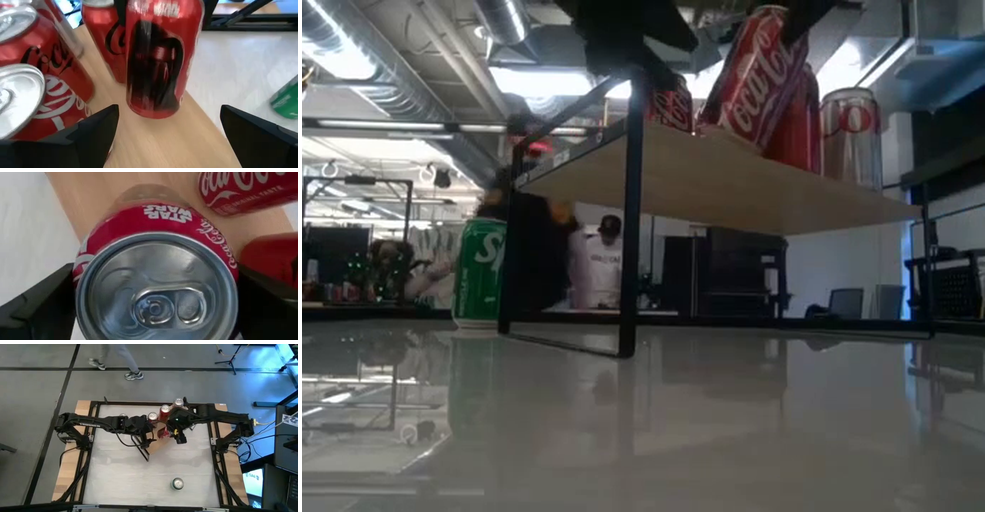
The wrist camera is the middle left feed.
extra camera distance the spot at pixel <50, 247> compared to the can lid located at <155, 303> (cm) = 25.9
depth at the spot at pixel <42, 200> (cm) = 34.0
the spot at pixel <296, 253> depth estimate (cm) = 17.1
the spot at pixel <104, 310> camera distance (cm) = 8.5
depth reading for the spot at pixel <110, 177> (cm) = 21.8
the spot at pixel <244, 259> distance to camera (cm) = 23.5
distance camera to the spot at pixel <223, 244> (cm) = 8.9
